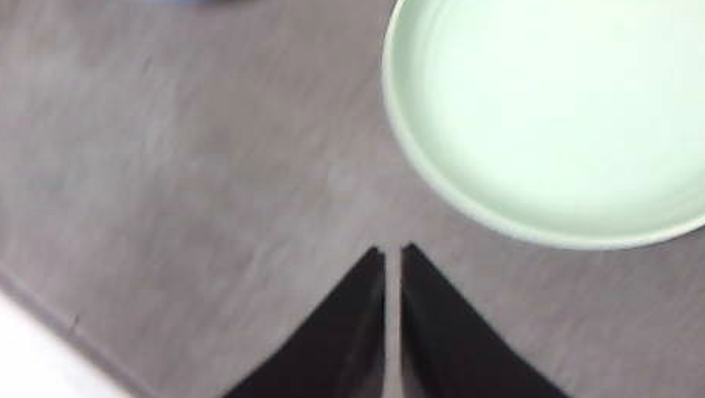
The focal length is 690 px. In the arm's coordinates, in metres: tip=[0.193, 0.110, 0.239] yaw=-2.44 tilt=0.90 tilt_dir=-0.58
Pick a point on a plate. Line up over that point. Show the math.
Plate: at (605, 54)
Where the gripper would land: (552, 386)
Error right in the image ≈ 0.042 m
Error up in the image ≈ 0.154 m
Image right, in the arm's axes = (cos(yaw), sin(yaw)) = (cos(-2.44), sin(-2.44)) = (-0.764, -0.645)
Image up, in the arm's axes = (-sin(yaw), cos(yaw)) = (0.645, -0.764)
Move = error right × image right + error up × image up = 0.042 × (-0.764, -0.645) + 0.154 × (0.645, -0.764) = (0.067, -0.145) m
Goal = tip + move = (0.193, 0.110) + (0.067, -0.145) = (0.260, -0.035) m
Distance to move = √(0.067² + (-0.145)²) = 0.160 m
Lined up to begin with (within 0.02 m)? 0.160 ≥ 0.02, so no
